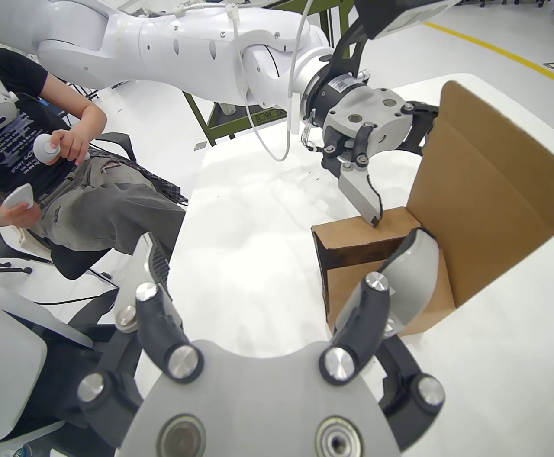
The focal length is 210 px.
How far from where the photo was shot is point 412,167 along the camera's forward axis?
28.2 cm

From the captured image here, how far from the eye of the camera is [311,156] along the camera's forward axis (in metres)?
0.372

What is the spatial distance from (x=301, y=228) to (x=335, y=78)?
0.586ft

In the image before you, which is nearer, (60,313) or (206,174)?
(206,174)

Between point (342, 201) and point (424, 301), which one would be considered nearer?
point (424, 301)

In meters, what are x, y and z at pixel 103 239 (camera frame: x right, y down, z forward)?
(-0.459, 0.049, 0.575)

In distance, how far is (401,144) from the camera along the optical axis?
19.7cm

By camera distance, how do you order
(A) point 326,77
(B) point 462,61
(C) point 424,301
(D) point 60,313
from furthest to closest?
(B) point 462,61 → (D) point 60,313 → (A) point 326,77 → (C) point 424,301

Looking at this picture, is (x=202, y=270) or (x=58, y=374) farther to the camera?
(x=58, y=374)

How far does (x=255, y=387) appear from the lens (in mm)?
54

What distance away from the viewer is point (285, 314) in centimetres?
22.8

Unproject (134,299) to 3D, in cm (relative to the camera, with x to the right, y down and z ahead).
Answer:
(-5.3, 3.1, 8.2)

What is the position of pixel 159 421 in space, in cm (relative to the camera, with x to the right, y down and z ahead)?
(-2.6, 5.0, 4.9)

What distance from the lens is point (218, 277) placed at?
28.7cm

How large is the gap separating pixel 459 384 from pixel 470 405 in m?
0.015

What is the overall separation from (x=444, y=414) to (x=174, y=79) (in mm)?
453

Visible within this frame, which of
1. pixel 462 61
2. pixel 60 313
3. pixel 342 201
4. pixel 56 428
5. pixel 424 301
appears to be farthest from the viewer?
pixel 462 61

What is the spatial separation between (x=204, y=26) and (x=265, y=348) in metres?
0.362

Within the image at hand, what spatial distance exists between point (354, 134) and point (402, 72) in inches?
85.34

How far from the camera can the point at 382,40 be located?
7.056ft

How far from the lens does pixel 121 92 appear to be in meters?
4.444

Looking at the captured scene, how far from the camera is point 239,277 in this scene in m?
0.276

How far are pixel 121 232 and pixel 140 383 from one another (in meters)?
0.390
